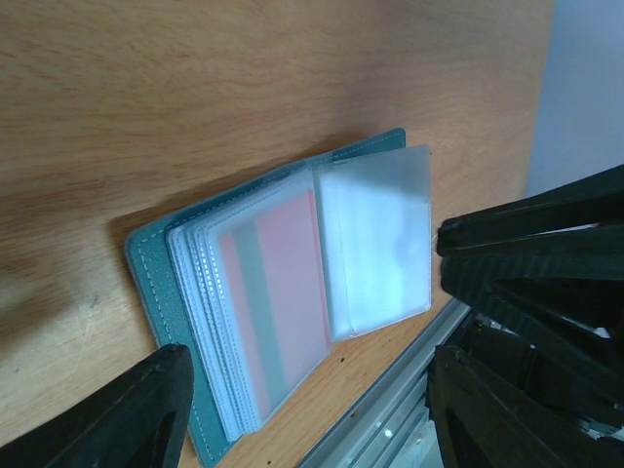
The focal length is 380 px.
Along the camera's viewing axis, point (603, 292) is 0.144 meters out.
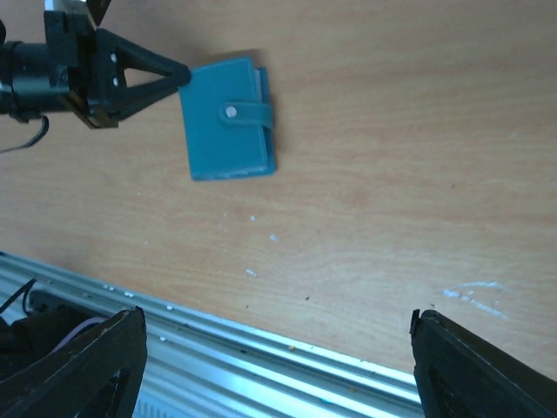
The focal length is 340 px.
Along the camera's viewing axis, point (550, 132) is 0.228 meters out.
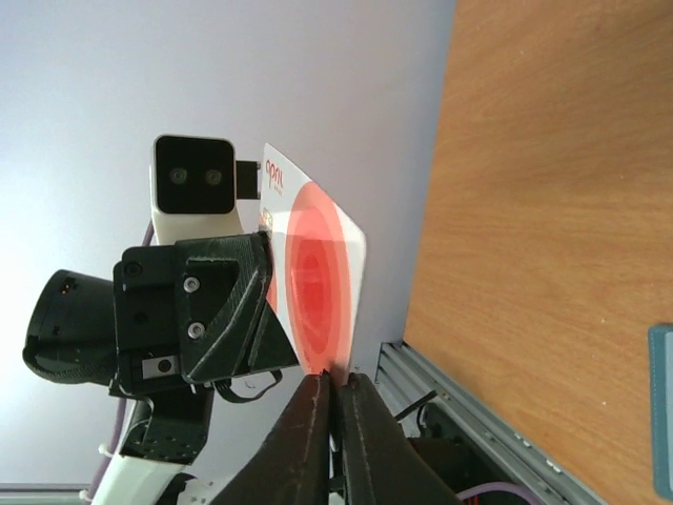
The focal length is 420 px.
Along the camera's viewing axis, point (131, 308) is 0.195 meters out.
